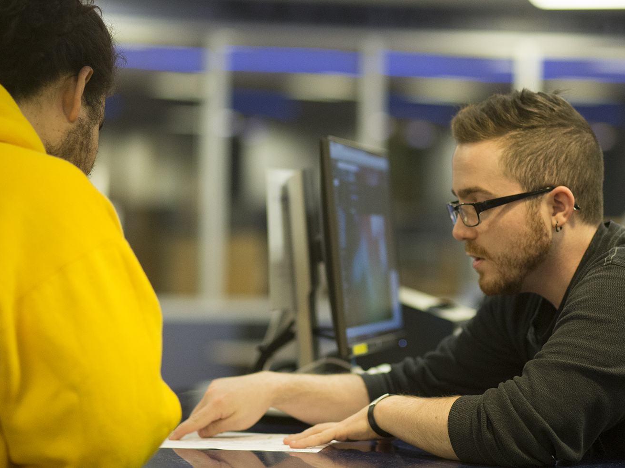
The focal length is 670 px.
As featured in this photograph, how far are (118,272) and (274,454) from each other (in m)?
0.48

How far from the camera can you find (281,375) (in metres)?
1.42

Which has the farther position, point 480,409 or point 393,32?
point 393,32

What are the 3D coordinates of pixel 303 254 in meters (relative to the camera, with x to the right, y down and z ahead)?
(-0.02, 0.05, 1.63)

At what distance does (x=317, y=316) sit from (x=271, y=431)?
40cm

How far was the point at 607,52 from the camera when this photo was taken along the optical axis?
509 cm

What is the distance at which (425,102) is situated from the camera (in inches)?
210

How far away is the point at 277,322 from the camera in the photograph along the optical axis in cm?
182

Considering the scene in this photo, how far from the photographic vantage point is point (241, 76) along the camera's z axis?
201 inches

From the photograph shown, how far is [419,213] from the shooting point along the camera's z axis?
17.5 ft

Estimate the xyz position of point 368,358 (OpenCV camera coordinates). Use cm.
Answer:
(17, 38, 204)

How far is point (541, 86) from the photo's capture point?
16.6 ft

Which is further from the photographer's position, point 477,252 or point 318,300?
point 318,300

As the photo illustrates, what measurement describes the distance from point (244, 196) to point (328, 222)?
3.81 meters

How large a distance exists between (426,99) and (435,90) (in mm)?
107

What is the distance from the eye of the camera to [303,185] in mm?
1623

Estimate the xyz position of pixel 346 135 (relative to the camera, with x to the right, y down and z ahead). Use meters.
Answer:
(0.27, -0.78, 5.27)

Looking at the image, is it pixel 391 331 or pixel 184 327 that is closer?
pixel 391 331

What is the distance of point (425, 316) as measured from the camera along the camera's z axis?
2.09 m

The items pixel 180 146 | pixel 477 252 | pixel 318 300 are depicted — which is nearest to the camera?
pixel 477 252

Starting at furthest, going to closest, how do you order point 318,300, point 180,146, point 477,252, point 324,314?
point 180,146, point 324,314, point 318,300, point 477,252

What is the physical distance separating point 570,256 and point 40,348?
3.11 ft

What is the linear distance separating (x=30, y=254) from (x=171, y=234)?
4.65 meters
